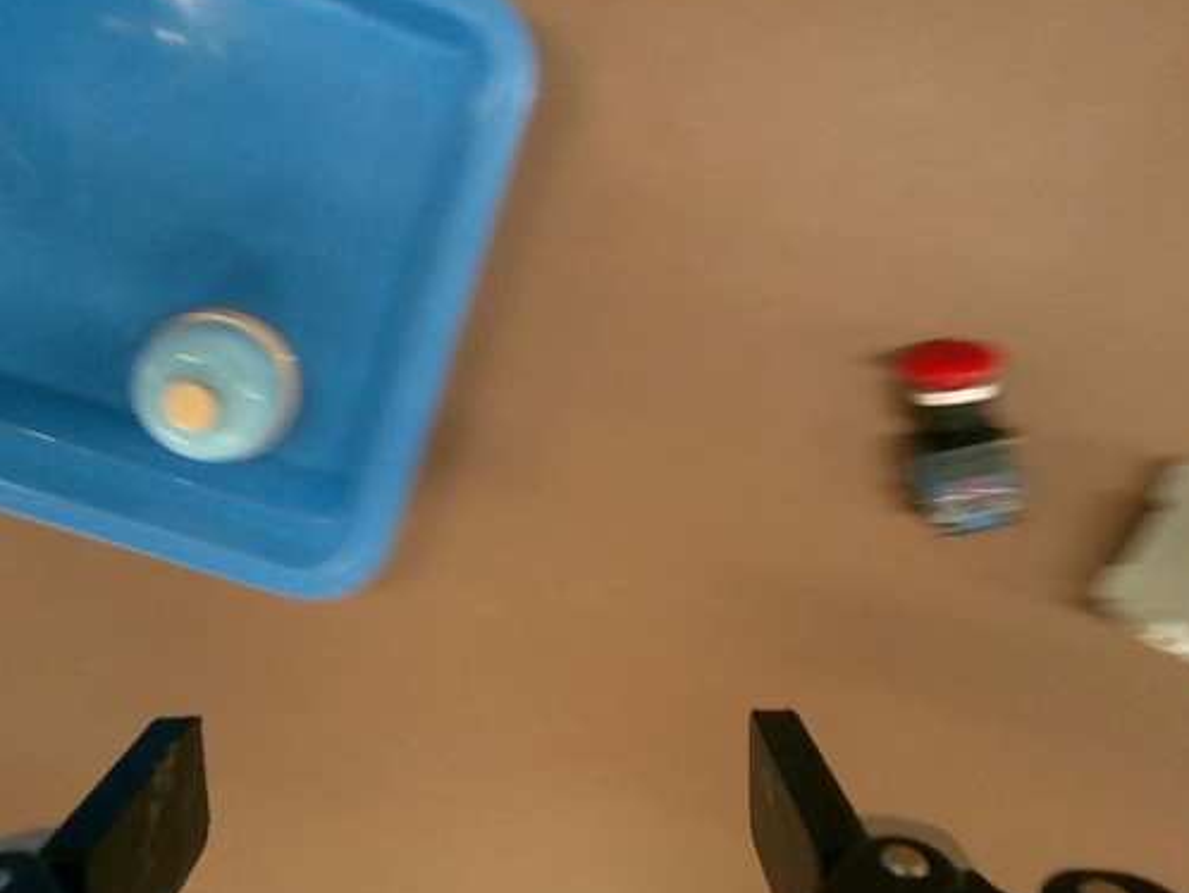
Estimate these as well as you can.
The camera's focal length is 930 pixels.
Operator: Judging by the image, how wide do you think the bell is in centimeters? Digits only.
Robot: 6.7
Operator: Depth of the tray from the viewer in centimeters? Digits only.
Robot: 37.7
